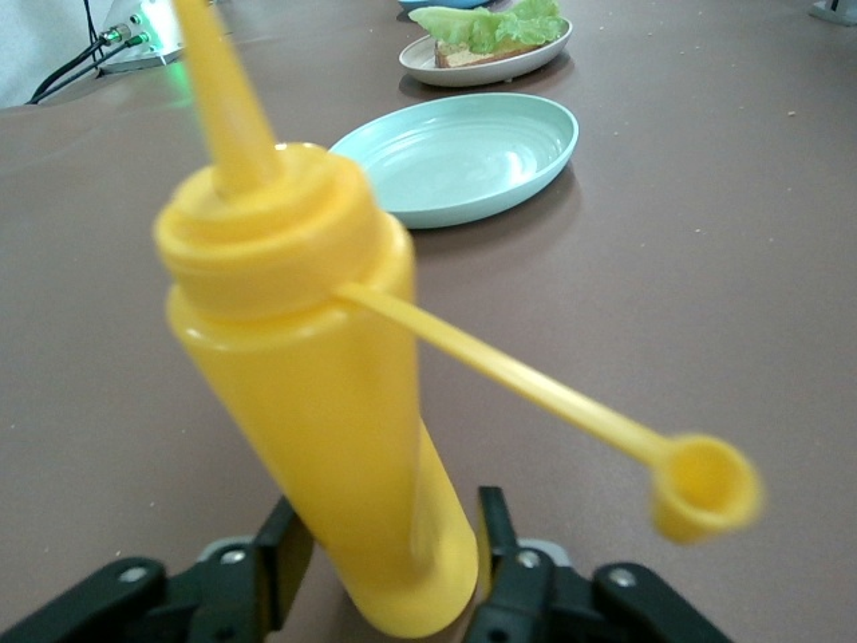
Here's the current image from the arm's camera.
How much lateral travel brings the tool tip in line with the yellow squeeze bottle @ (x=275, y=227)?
1.2 centimeters left.
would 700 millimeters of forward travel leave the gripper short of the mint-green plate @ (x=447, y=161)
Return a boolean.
False
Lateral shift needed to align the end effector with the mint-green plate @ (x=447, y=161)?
2.6 centimeters right.
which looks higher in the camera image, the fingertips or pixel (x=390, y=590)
The fingertips.
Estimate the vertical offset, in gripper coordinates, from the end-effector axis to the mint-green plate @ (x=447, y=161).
16.0 centimeters up.
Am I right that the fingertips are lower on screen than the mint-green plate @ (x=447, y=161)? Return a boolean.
True.
